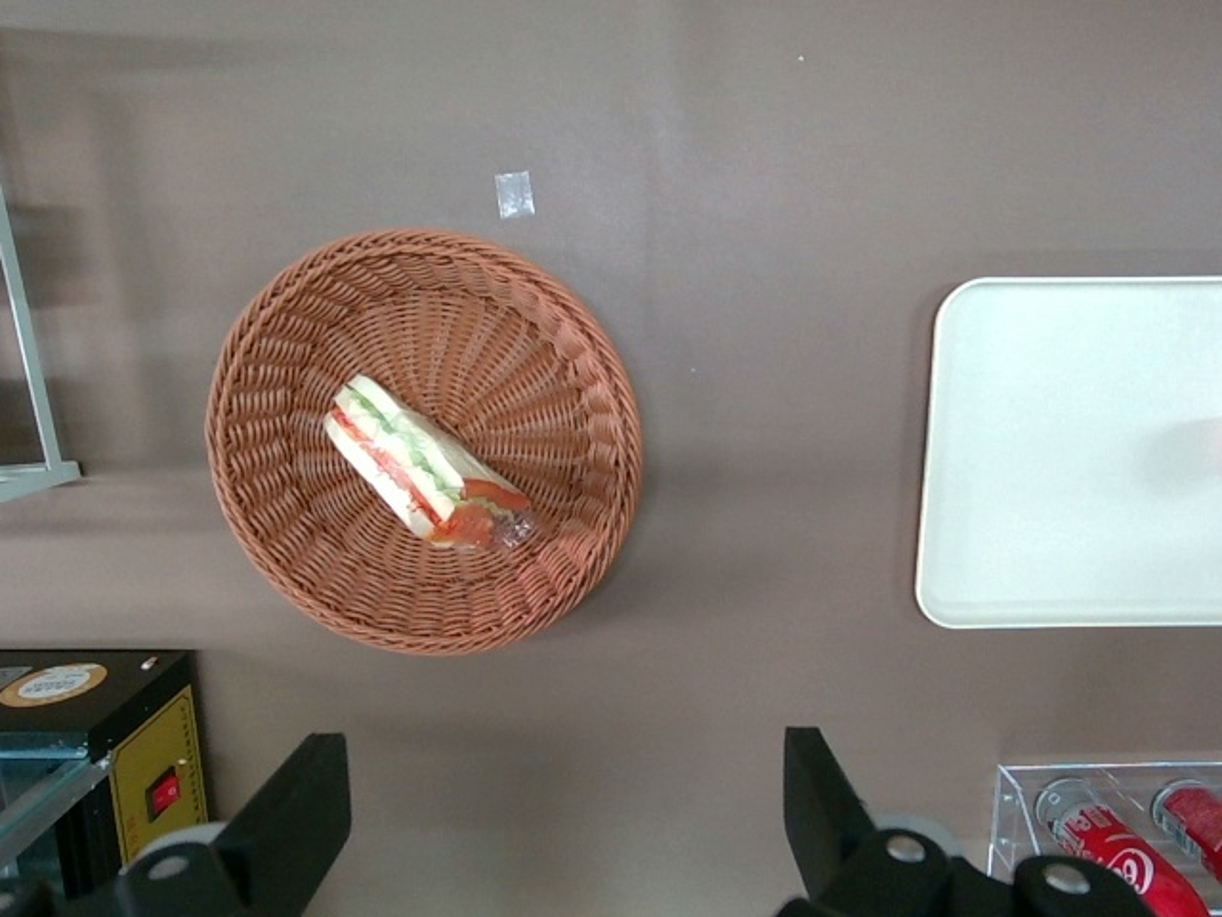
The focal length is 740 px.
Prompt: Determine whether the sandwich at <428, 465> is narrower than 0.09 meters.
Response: Yes

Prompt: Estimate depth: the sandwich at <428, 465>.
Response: 45 centimeters

